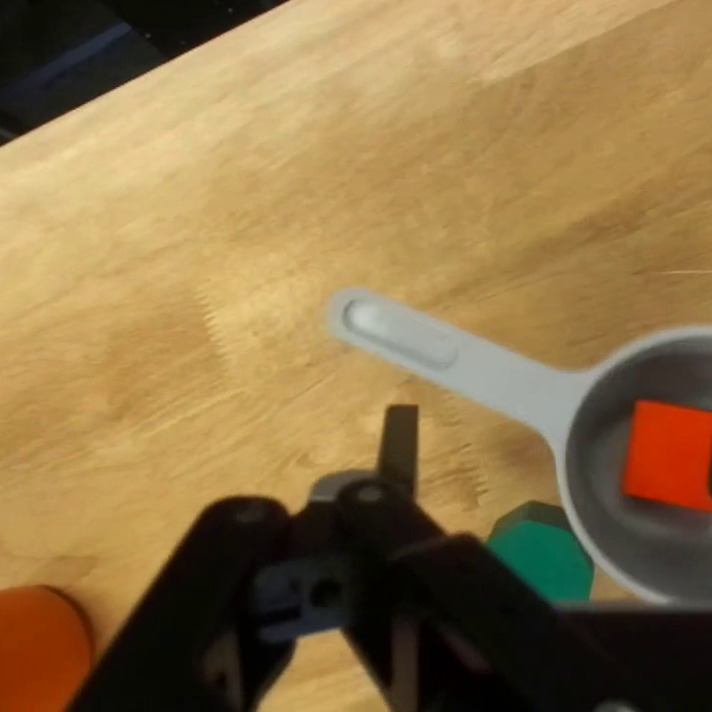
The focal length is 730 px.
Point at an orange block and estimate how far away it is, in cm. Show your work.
Pixel: (667, 456)
Edge pixels: (668, 505), (686, 406)
Span in pixels = sqrt((686 - 668)**2 + (505 - 406)**2) = 101 px
True span ~ 3.3 cm
Depth = focal length * true span / span in pixels = 730 * 3.3 / 101 = 23.9 cm
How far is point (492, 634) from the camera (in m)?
0.083
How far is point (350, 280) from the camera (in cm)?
29.5
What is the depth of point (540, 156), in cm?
28.3
